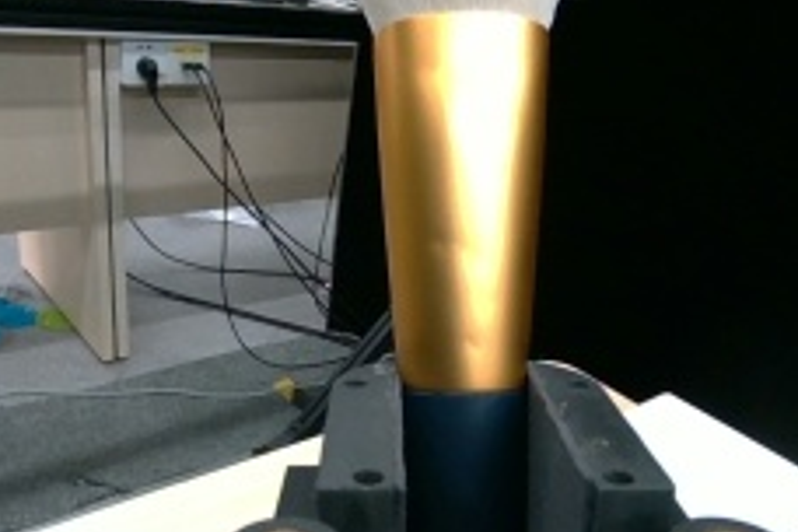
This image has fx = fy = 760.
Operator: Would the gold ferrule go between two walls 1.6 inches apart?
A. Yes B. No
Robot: A.
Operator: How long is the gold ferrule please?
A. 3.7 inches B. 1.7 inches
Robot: B.
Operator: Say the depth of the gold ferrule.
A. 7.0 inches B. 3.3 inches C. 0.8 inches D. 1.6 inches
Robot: B.
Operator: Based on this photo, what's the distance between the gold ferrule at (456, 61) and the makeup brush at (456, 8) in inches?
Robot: 0.3 inches.
